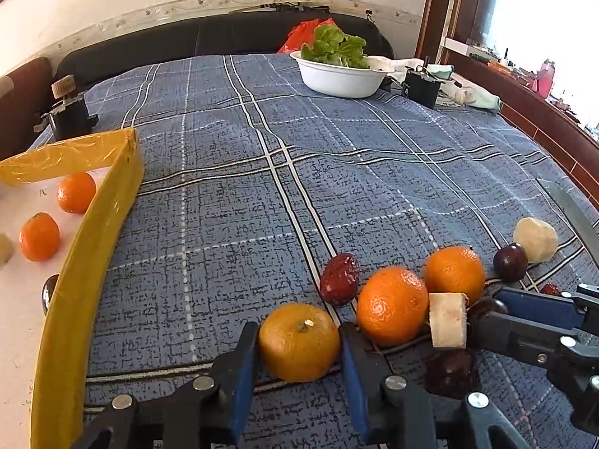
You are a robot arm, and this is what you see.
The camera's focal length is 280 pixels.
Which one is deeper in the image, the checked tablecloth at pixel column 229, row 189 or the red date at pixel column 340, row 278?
the checked tablecloth
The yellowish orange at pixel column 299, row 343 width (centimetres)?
3.2 centimetres
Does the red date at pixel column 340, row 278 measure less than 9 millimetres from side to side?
no
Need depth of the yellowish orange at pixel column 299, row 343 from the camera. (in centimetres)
9.9 centimetres
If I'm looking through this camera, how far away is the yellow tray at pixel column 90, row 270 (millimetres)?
116 millimetres
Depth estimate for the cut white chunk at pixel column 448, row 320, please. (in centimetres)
10.4 centimetres
